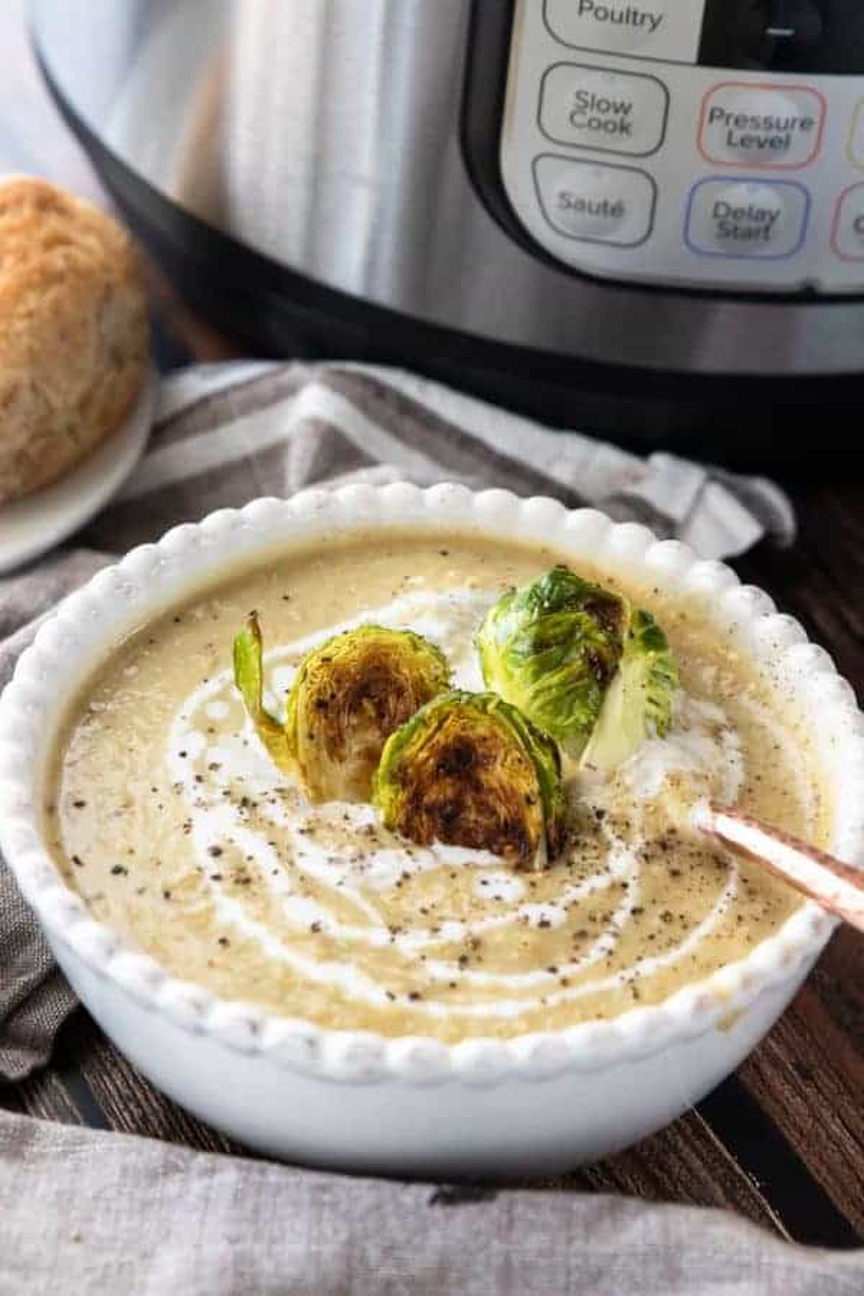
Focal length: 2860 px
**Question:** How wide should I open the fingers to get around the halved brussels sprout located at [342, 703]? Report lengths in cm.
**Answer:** approx. 3.3 centimeters

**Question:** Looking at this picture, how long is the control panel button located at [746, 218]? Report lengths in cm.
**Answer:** approx. 2.4 centimeters

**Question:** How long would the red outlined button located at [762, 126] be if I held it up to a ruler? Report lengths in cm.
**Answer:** approx. 2.4 centimeters

